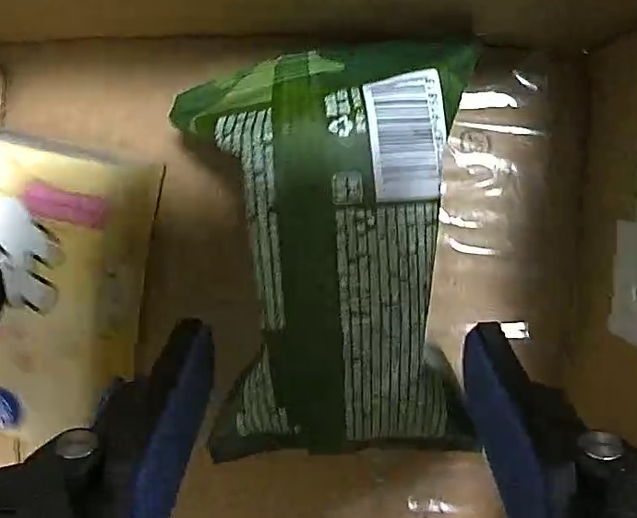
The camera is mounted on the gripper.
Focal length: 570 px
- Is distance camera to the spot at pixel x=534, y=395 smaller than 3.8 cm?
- no
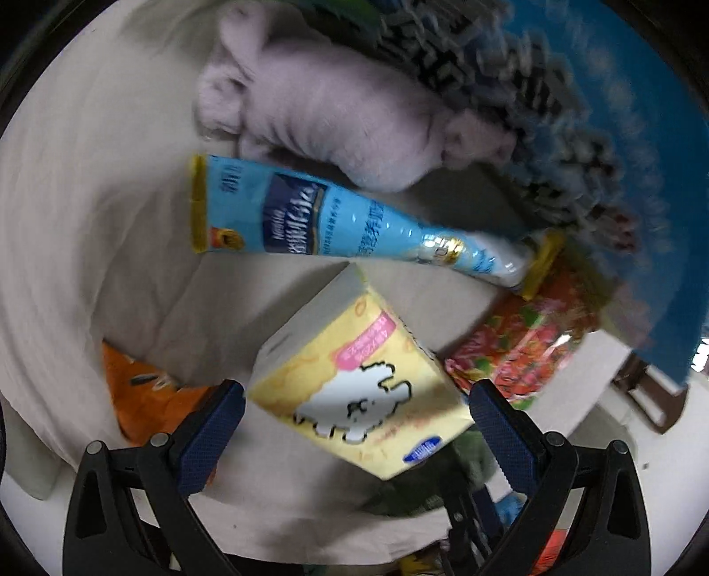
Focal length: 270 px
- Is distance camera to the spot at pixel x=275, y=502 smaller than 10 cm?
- no
